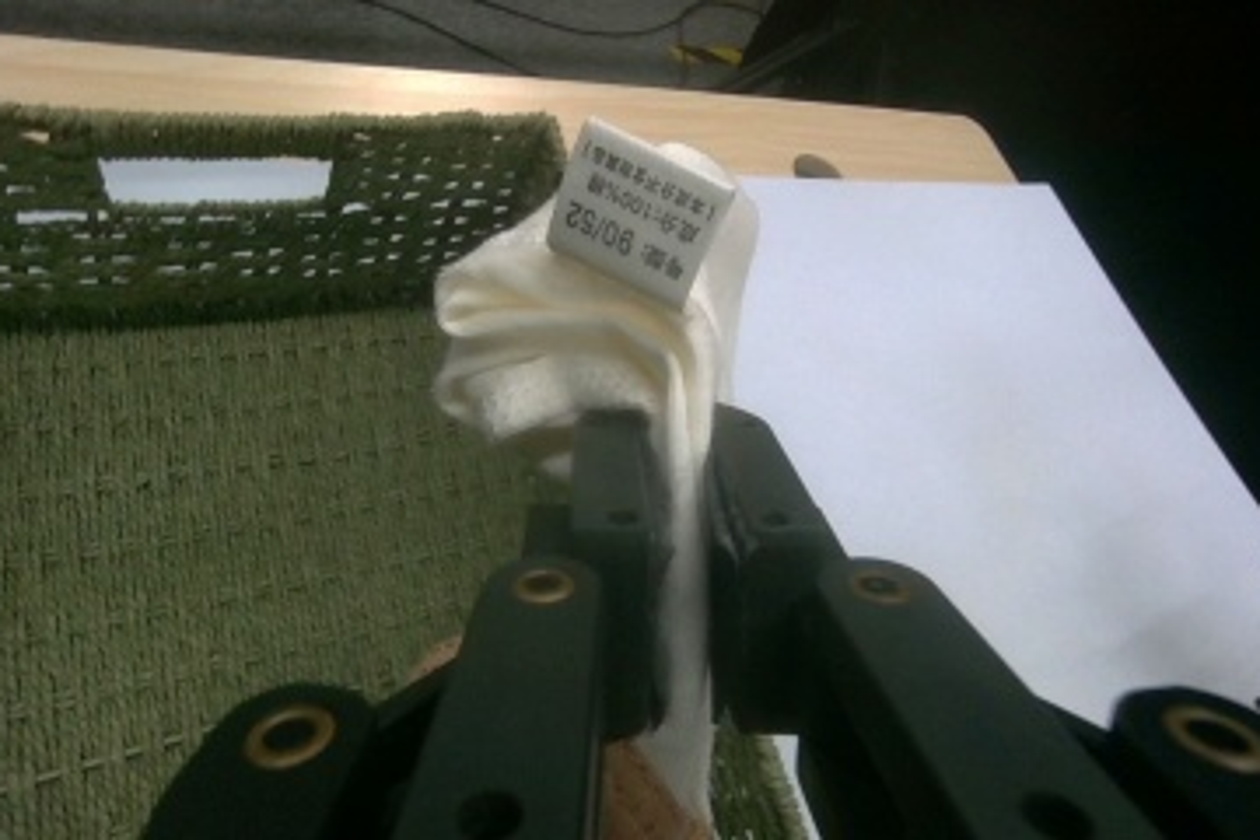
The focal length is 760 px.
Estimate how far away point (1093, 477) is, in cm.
52.7
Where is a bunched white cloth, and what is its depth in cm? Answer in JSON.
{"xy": [617, 330], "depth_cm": 10.5}
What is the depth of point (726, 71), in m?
1.753
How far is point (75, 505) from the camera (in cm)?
29.0
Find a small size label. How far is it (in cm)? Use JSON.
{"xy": [638, 215], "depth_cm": 10.1}
